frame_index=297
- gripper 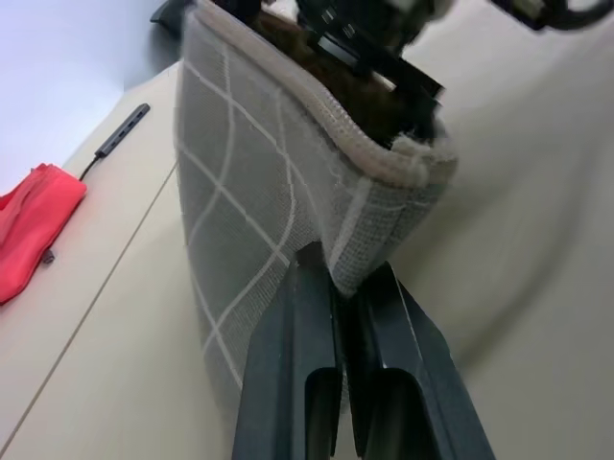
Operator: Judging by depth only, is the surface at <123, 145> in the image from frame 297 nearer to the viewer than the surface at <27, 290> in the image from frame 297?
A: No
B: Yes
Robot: A: No
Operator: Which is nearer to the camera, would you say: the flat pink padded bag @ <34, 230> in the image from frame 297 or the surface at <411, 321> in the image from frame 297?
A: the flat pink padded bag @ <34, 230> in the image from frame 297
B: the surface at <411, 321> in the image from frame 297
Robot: B: the surface at <411, 321> in the image from frame 297
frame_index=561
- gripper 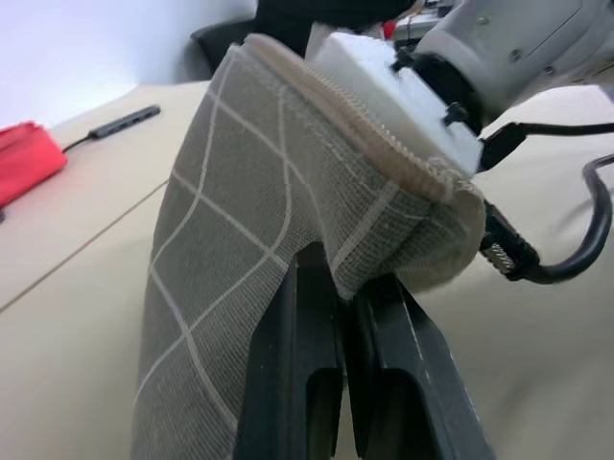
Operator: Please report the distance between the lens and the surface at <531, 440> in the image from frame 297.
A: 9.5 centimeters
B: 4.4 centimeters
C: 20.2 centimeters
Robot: A: 9.5 centimeters
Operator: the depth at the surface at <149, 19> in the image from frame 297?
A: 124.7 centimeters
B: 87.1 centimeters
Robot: B: 87.1 centimeters
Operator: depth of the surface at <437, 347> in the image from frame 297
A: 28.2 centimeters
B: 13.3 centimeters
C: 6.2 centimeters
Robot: C: 6.2 centimeters
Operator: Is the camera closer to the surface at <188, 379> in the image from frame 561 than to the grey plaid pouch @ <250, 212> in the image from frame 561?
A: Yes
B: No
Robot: A: Yes
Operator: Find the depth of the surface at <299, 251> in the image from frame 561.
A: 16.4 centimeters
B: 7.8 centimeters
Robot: B: 7.8 centimeters
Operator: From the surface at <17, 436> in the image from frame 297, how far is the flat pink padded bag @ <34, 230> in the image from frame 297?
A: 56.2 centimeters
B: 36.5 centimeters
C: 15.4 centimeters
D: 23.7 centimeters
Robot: D: 23.7 centimeters
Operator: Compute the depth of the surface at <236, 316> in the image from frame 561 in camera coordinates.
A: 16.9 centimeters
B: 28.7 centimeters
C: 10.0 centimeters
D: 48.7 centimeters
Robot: C: 10.0 centimeters
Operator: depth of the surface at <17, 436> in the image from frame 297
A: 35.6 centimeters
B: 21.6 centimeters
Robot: B: 21.6 centimeters
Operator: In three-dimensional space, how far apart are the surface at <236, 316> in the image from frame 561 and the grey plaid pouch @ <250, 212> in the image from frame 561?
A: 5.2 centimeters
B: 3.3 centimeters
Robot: B: 3.3 centimeters
